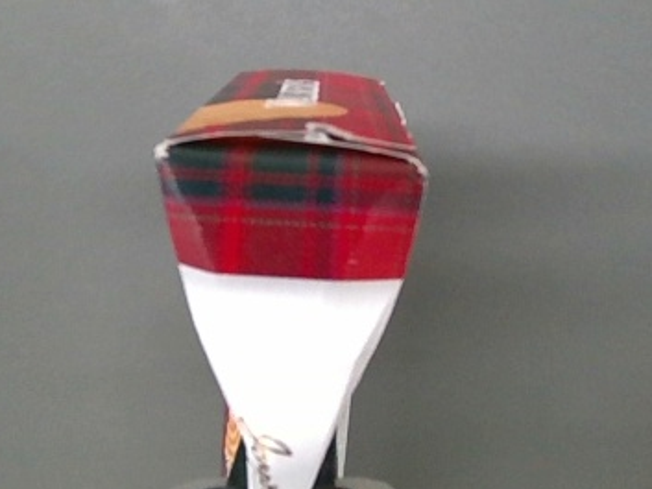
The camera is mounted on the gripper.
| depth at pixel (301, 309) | 11.5 centimetres |
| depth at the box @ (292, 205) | 11.2 centimetres |
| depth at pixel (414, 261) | 39.5 centimetres |
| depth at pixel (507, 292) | 39.9 centimetres |
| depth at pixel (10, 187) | 38.6 centimetres |
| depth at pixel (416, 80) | 36.7 centimetres |
